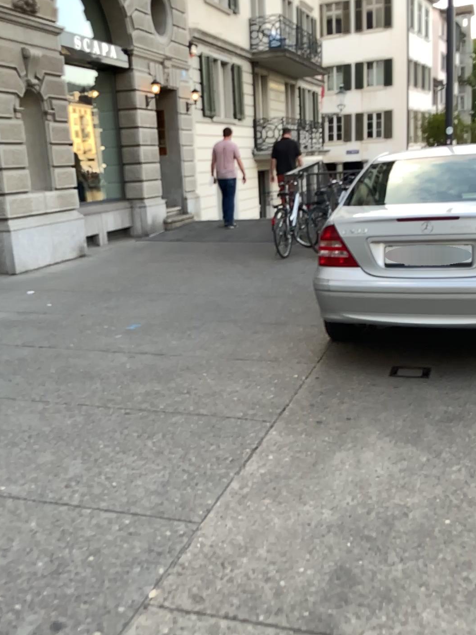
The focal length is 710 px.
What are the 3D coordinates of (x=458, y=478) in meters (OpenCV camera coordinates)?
(0.96, 0.70, 3.13)

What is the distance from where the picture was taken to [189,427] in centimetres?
383

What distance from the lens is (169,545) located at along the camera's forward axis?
266 cm

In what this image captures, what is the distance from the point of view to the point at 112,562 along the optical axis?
101 inches

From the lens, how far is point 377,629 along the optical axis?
2160mm

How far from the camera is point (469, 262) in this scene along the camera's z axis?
4320mm

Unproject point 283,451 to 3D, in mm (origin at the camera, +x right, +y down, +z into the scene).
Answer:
(225, 654, 3497)

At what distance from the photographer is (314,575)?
2.44 meters

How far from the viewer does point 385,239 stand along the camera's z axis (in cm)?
444

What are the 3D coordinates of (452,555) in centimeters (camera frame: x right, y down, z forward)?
(75, 84, 253)

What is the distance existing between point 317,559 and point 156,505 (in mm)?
764

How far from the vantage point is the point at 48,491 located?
3126 mm

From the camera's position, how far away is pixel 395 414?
12.9ft
